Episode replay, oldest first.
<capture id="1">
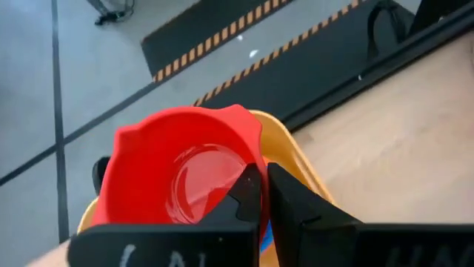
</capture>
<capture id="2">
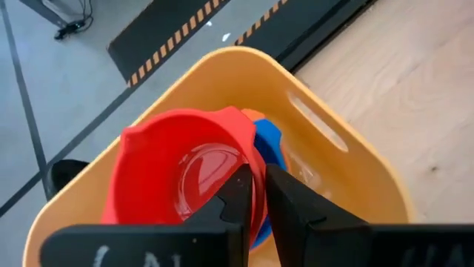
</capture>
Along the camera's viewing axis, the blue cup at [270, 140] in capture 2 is 13.3 cm out.
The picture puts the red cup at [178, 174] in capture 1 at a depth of 13.0 cm.
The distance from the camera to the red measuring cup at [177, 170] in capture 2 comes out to 13.6 cm.
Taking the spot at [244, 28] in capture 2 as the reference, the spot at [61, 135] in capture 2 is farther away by 27.0 cm.
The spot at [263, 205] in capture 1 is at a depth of 9.2 cm.
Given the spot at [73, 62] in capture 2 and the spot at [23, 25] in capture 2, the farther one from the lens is the spot at [23, 25] in capture 2.
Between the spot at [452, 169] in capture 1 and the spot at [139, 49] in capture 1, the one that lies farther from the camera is the spot at [139, 49] in capture 1.
